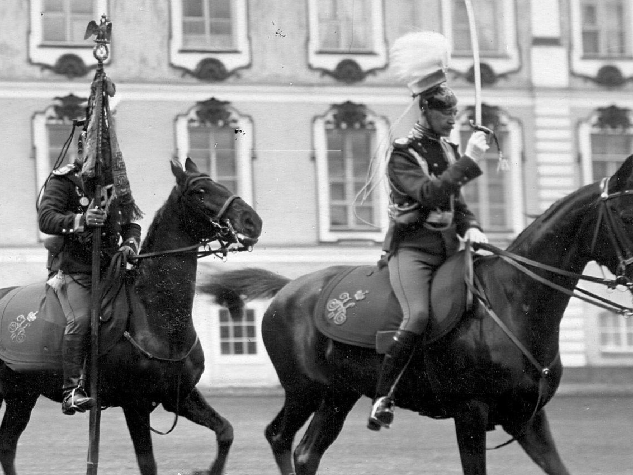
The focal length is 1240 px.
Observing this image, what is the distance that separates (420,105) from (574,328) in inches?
641

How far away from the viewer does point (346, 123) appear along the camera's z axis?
75.0 ft

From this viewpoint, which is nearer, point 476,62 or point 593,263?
point 476,62

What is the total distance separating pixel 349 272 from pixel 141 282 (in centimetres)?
141

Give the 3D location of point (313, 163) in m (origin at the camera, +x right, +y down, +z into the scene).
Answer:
(-0.05, -1.34, 22.35)

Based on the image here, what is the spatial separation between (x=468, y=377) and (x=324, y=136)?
15655mm

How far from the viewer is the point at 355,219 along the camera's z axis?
21.0m

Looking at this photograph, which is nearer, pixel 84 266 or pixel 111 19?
pixel 84 266

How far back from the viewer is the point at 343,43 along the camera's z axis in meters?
23.0

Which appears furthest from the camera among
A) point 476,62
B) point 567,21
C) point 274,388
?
point 567,21

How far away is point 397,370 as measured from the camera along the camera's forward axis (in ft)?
24.6

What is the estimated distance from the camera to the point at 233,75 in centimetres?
2242

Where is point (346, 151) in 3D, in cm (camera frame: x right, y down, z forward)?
(56, -158, 2277)

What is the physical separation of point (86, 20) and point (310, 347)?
14383mm

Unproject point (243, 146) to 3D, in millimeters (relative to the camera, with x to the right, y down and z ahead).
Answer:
(-1303, -1627, 22142)

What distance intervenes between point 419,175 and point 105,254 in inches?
93.5

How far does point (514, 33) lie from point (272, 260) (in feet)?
22.1

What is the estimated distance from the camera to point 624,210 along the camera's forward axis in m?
7.25

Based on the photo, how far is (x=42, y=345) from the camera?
28.1ft

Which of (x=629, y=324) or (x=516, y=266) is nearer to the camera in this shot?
(x=516, y=266)

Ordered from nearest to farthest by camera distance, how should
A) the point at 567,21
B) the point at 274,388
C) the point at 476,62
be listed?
the point at 476,62 → the point at 274,388 → the point at 567,21

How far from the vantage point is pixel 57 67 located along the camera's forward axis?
844 inches

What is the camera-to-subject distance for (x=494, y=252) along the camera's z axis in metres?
7.70
